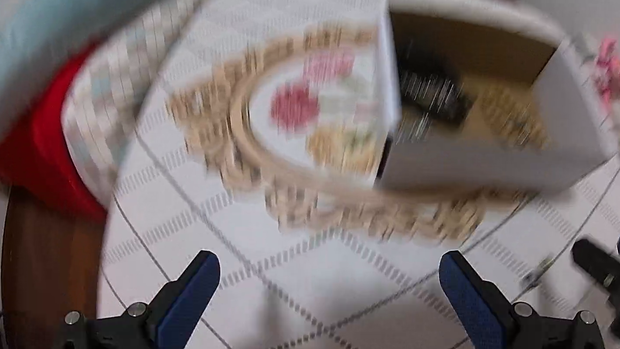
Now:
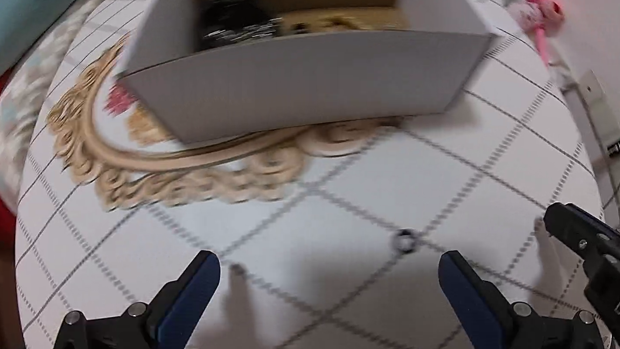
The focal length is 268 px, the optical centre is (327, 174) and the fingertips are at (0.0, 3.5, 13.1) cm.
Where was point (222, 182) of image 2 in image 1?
[422, 223]
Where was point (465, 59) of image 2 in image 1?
[585, 167]
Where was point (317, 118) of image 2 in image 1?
[494, 183]
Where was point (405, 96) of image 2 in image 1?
[551, 178]
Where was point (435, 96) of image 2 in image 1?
[565, 180]
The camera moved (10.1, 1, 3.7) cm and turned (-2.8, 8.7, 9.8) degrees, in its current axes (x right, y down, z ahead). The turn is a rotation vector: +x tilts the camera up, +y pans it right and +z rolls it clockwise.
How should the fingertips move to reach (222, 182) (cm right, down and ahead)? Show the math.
Match in image 1: (422, 223)
Lens distortion: too large to triangulate
Estimated depth ≈ 14.5 cm
Right of the camera ≈ -6.1 cm
Down from the camera ≈ 0.5 cm
From the fingertips = (right, down, depth) − fingertips = (-6.1, 0.5, 14.5) − (0.0, 3.5, 13.1) = (-6.1, -3.0, 1.4) cm
Would closing now pinch that exact spot? no
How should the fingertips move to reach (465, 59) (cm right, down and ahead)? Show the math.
Match in image 1: (585, 167)
Lens distortion: too large to triangulate
Estimated depth ≈ 11.2 cm
Right of the camera ≈ 6.9 cm
Down from the camera ≈ -5.7 cm
From the fingertips = (right, down, depth) − fingertips = (6.9, -5.7, 11.2) − (0.0, 3.5, 13.1) = (6.9, -9.2, -1.9) cm
Would closing now pinch that exact spot? no
